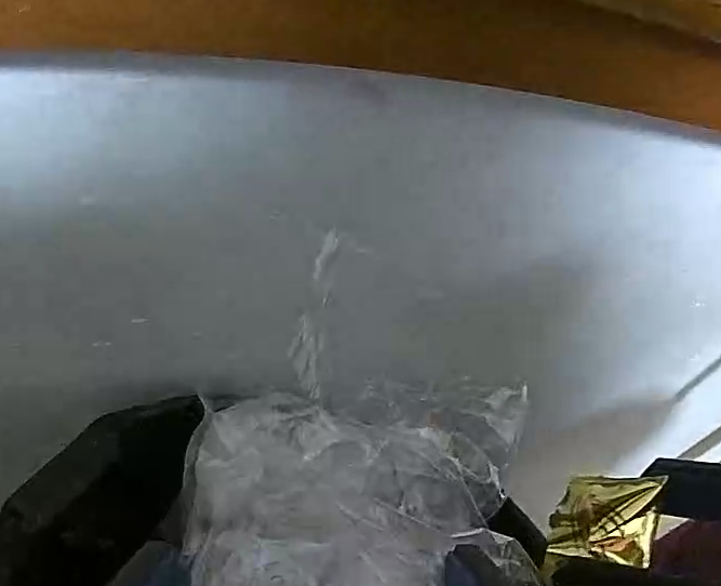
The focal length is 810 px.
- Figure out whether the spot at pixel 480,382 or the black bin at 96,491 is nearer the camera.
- the black bin at 96,491
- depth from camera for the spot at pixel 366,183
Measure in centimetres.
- approx. 30 centimetres
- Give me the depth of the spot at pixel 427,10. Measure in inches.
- approx. 8 inches
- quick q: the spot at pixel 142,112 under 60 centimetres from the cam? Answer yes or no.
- yes
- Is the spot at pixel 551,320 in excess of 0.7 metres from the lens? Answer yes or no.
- no
